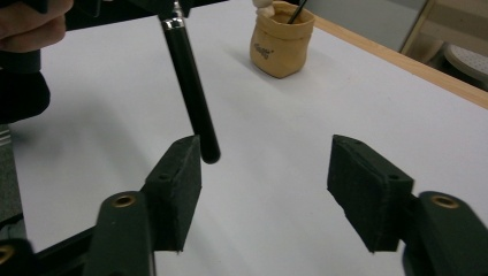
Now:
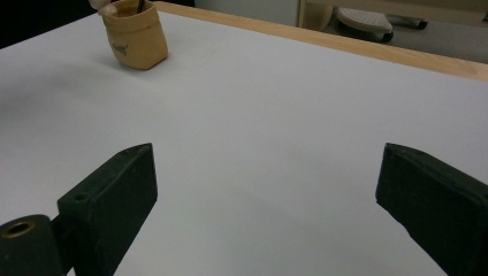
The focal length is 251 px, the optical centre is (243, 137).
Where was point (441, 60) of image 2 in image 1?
out of view
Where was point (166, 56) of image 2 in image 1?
[299, 69]
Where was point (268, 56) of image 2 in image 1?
[413, 102]
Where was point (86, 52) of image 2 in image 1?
[218, 40]
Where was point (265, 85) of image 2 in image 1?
[411, 137]
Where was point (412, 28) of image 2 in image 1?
out of view
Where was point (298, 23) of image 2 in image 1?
[402, 50]
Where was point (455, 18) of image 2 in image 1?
out of view
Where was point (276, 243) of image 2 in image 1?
out of view
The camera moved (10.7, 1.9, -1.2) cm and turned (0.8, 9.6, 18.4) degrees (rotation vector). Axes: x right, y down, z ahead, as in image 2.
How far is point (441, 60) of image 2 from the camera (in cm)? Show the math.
In image 1: out of view, so can't triangulate
Depth by eye ~ 38.5 cm
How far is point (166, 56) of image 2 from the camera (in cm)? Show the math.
In image 1: (299, 69)
Lens distortion: small
Without the rotation = (299, 69) rotated by (-0.8, -9.6, -18.4) degrees = (234, 66)
Parallax in x = 234 - 166 = 68 px
Pixels from centre = 234 - 243 = -9 px
Depth = (focal length * move right - pixels from centre * move ahead) / parallax = (251 * 10.7 - (-9) * (-1.2)) / 68 = (2685.7 - 10.8) / 68 = 2674.9 / 68 = 39.3 cm
